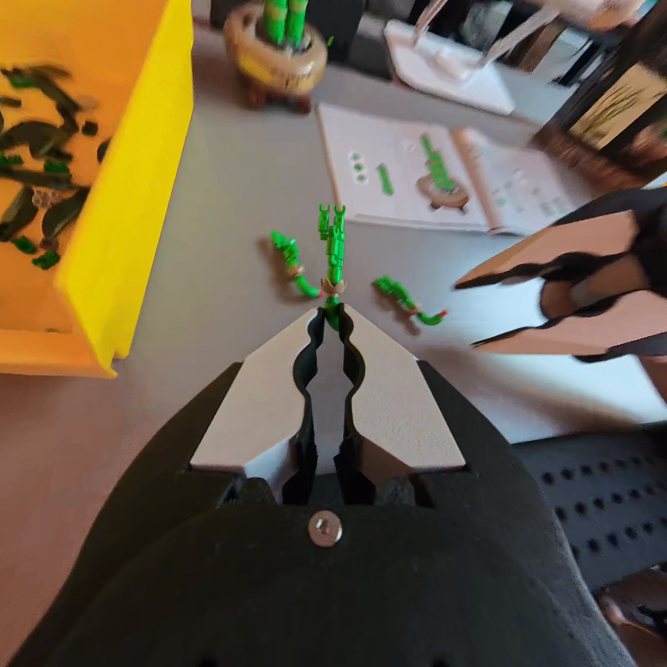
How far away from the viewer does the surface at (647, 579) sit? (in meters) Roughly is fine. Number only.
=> 0.26
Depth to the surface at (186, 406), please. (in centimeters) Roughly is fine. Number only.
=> 8
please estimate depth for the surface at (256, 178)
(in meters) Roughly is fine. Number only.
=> 0.27
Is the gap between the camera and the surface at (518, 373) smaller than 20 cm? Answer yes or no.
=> no
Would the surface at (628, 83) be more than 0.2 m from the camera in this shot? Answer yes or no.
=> yes
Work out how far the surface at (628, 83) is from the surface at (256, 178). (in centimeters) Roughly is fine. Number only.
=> 53
